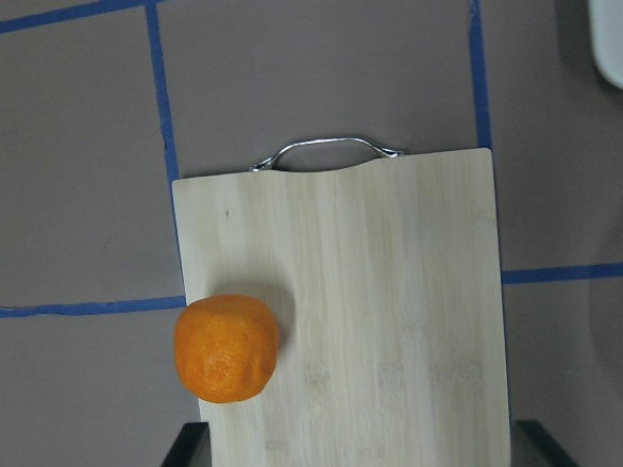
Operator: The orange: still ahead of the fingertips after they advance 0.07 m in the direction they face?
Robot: yes
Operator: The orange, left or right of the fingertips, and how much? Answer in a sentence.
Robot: Measured left/right from the fingertips, the orange sits 0.075 m to the left.
